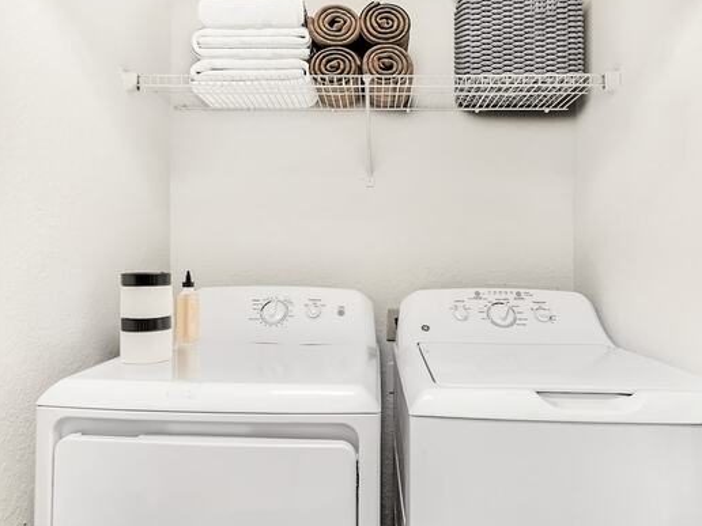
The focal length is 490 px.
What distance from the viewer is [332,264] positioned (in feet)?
6.02

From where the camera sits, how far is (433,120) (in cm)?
181

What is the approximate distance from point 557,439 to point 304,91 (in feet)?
4.08

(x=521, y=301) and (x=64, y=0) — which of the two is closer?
(x=64, y=0)

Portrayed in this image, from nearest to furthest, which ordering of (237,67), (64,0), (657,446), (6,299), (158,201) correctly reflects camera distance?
1. (657,446)
2. (6,299)
3. (64,0)
4. (237,67)
5. (158,201)

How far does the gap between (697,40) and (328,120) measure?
3.74 ft

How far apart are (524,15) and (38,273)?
1504 millimetres

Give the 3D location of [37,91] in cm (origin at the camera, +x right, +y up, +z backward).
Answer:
(-70, 38, -115)

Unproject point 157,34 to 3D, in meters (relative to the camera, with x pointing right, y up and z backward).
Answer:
(-0.67, 0.79, -1.75)

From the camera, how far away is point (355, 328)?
1514 millimetres

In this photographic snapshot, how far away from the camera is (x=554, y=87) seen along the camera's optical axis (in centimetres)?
157

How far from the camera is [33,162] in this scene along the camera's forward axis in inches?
44.4

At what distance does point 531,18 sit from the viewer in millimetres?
1509

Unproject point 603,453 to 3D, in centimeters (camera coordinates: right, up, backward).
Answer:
(43, -32, -82)

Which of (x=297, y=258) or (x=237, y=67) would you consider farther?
(x=297, y=258)

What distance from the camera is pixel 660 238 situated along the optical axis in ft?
3.95

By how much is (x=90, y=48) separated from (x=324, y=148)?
778 mm

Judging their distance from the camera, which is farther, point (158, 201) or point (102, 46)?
point (158, 201)

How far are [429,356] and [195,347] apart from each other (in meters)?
0.65

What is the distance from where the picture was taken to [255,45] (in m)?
1.49

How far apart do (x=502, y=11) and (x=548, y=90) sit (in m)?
0.29

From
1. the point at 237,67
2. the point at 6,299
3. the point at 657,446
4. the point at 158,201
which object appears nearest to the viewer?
the point at 657,446

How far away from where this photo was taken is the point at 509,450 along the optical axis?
831 mm
